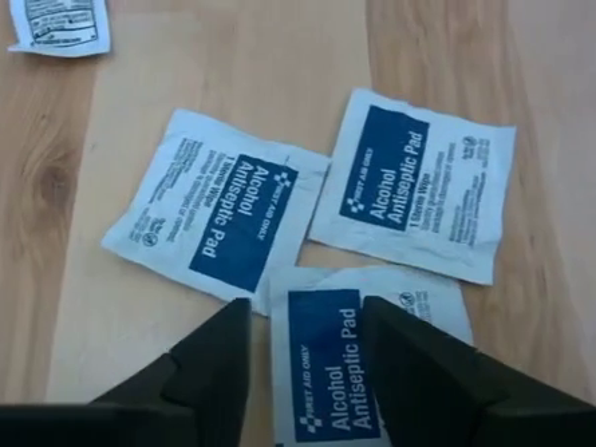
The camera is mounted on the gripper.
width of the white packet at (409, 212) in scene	4.1 centimetres
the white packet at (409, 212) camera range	10.1 centimetres
